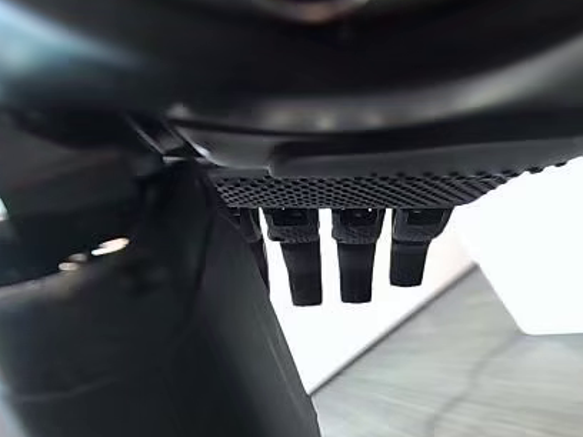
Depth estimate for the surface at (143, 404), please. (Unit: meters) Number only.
0.051
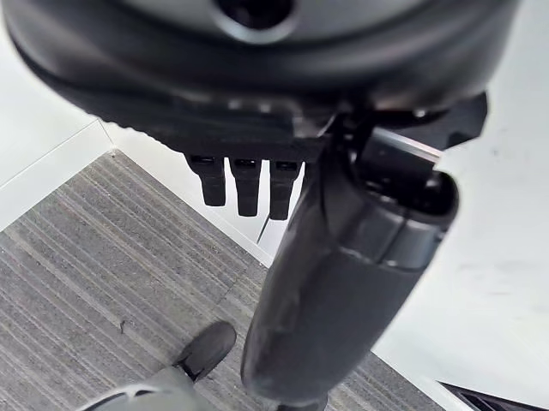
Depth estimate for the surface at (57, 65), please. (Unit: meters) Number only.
0.049
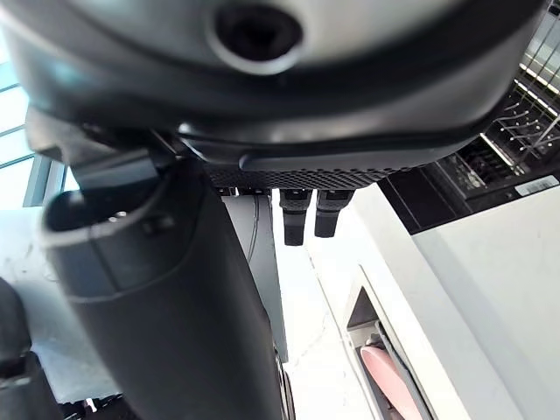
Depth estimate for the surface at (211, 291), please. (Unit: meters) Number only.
0.057
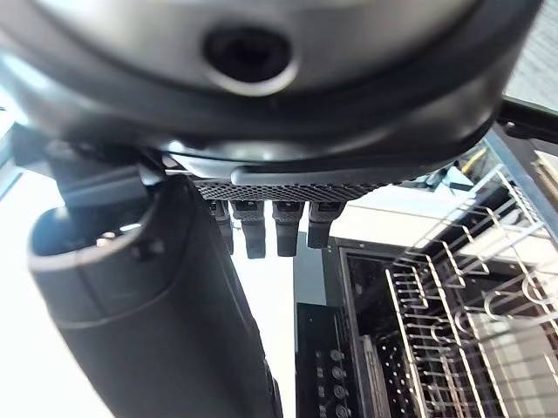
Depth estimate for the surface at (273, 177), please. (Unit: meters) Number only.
0.068
